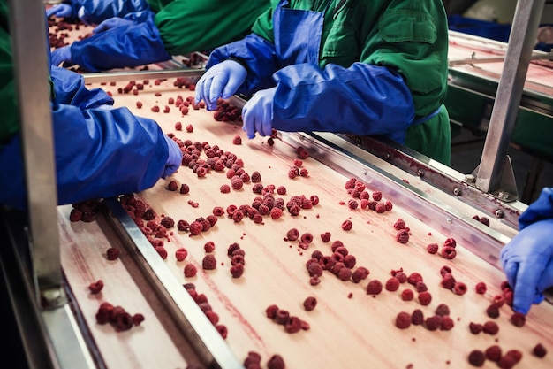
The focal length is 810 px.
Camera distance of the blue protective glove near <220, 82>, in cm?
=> around 200.6 cm
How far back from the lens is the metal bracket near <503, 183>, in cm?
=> around 155.1 cm
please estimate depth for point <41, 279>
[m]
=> around 1.265 m
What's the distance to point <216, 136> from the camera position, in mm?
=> around 1899 mm
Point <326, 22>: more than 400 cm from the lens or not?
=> nope
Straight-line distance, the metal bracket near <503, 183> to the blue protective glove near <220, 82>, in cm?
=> around 77.8 cm
